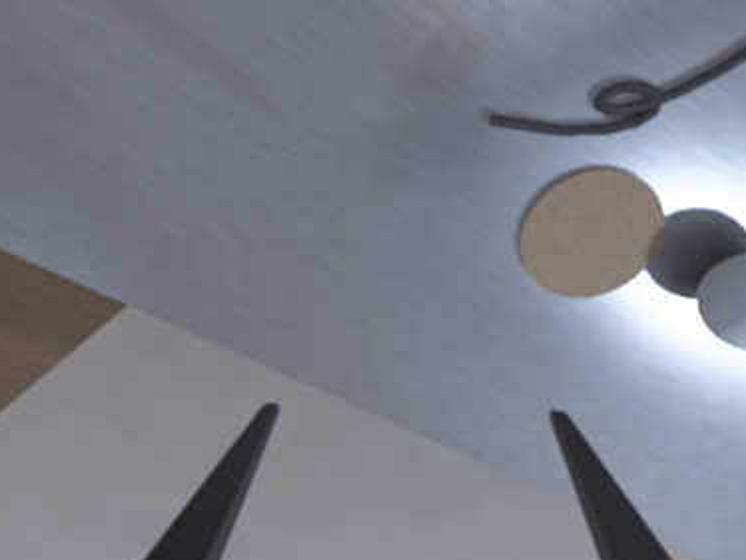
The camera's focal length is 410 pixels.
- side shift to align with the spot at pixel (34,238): left: 27.5 cm
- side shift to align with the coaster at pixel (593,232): right: 11.4 cm
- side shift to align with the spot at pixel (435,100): right: 1.0 cm
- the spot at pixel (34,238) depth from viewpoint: 29.5 cm
